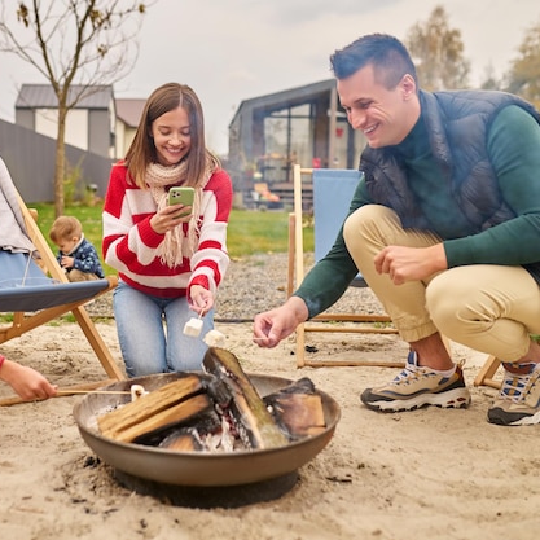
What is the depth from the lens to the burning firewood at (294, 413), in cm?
199.4
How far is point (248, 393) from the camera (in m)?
1.893
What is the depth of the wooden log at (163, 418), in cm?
183.0
